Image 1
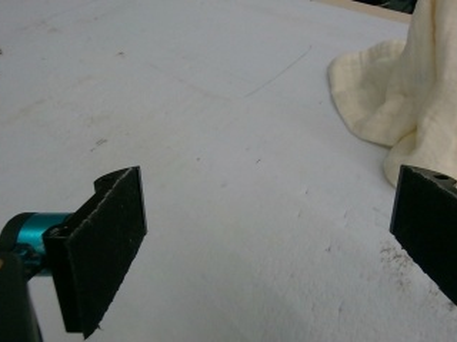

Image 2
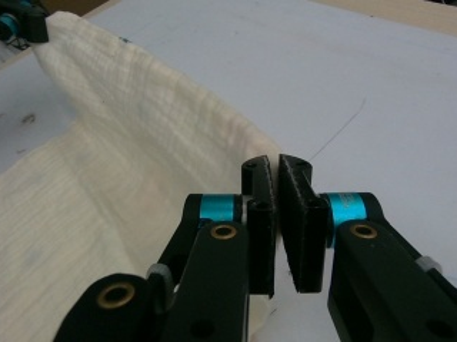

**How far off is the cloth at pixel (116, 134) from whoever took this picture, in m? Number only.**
0.282

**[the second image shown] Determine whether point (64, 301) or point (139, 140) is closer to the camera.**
point (64, 301)

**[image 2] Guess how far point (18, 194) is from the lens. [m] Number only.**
0.293

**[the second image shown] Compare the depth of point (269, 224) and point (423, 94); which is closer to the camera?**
point (269, 224)

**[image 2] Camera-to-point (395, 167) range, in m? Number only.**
0.207

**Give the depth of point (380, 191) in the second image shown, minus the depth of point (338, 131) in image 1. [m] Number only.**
-0.041

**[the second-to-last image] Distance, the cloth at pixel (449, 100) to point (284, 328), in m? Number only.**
0.168

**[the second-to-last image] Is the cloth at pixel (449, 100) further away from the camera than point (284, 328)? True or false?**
true

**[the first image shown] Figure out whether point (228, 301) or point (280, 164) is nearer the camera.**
point (228, 301)

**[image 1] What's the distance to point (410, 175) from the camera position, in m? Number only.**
0.093

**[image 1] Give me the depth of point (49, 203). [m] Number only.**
0.213

